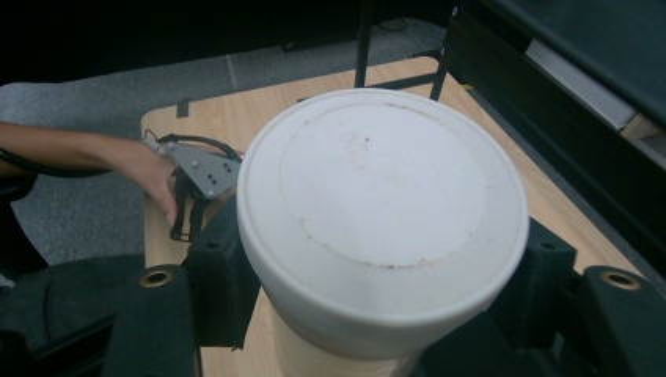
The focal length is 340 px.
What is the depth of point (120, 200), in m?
1.26
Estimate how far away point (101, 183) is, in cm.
131.1
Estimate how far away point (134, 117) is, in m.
1.52
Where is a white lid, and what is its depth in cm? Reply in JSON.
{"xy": [385, 217], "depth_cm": 6.4}
